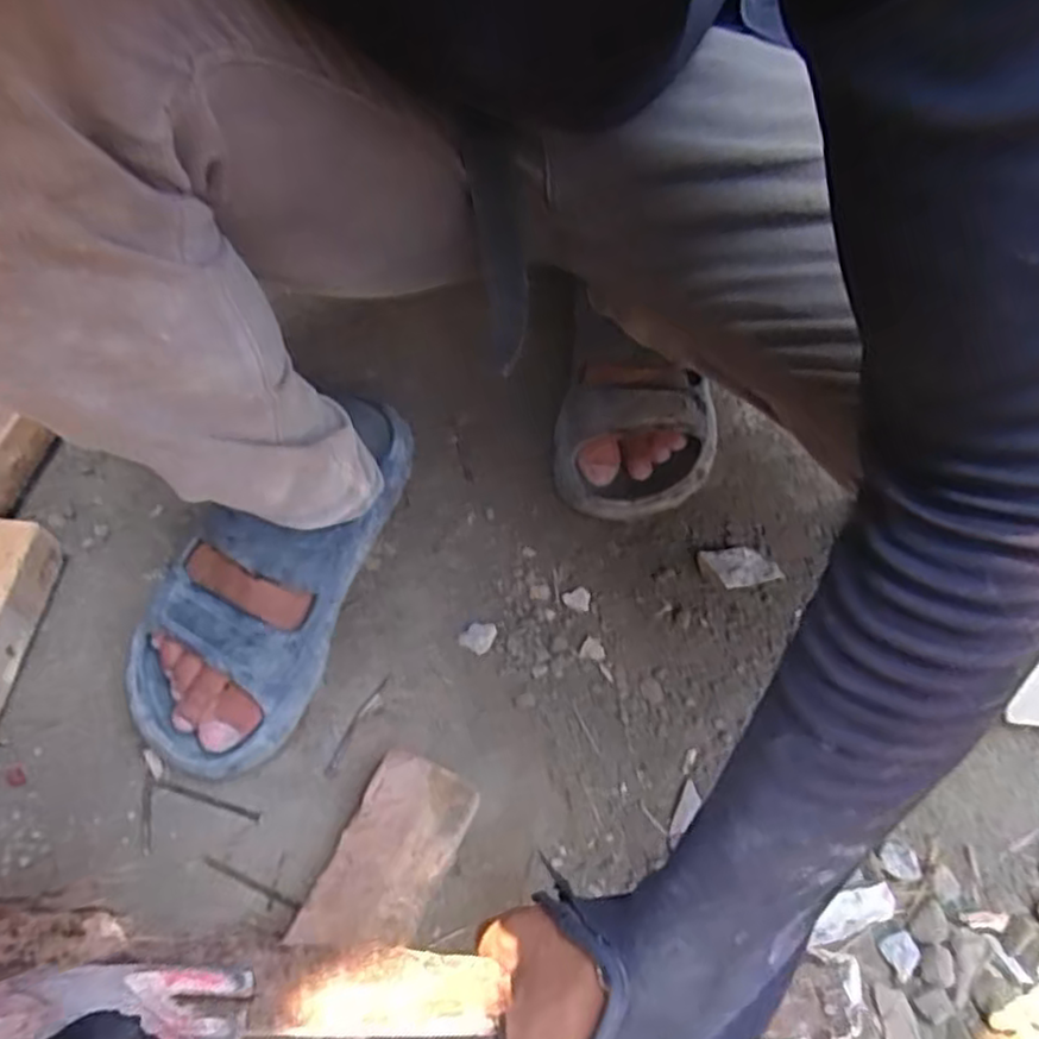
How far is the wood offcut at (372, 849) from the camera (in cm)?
47.1
